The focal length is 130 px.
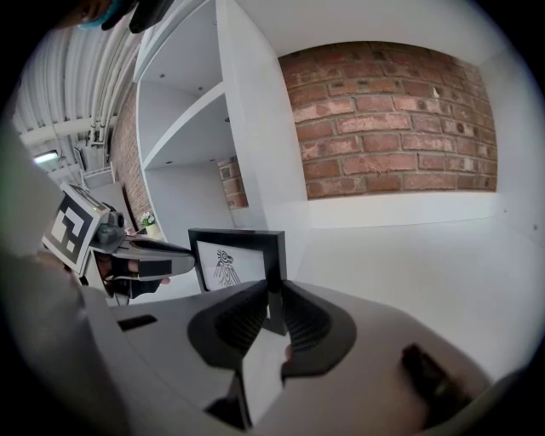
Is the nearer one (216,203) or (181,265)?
(181,265)

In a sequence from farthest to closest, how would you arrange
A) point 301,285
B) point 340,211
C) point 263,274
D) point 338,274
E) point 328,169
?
1. point 328,169
2. point 340,211
3. point 338,274
4. point 263,274
5. point 301,285

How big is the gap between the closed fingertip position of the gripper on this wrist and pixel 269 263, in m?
0.012

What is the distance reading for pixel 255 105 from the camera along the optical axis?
0.109 metres

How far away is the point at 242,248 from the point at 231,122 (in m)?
0.118

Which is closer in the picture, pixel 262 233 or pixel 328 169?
pixel 262 233

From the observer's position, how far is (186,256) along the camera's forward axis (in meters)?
0.150

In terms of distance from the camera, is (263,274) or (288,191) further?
(288,191)

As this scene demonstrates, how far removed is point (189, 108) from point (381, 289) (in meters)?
0.329

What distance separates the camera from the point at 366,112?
259mm

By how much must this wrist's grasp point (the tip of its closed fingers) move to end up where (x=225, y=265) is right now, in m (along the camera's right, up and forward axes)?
(-0.050, -0.003, 0.030)

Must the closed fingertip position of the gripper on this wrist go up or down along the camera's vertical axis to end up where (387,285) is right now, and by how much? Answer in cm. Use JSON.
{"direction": "down", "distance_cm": 4.3}

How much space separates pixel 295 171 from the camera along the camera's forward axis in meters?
0.234

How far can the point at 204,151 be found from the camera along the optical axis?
9.39 inches

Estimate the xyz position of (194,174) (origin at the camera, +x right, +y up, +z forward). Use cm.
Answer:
(-22.5, 11.9, 31.6)

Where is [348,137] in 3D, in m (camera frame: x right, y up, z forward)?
(0.211, 0.228, 0.306)

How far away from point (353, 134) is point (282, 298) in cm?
42.4

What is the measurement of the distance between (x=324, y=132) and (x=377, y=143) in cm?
15.8

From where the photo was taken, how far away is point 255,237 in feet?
0.382

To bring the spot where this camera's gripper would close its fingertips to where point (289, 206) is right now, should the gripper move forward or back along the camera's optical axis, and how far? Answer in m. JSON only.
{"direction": "forward", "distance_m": 0.081}

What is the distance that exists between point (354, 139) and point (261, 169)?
352mm

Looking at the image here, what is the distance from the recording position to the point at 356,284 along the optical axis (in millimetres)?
153

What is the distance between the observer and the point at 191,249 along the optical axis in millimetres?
167

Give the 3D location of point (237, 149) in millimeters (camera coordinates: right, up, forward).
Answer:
(-33, 58, 102)

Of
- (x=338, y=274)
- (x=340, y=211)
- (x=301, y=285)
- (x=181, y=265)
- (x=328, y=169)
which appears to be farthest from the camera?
(x=328, y=169)

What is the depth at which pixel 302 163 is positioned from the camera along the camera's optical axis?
0.383 m

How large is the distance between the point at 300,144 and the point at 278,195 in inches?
11.90
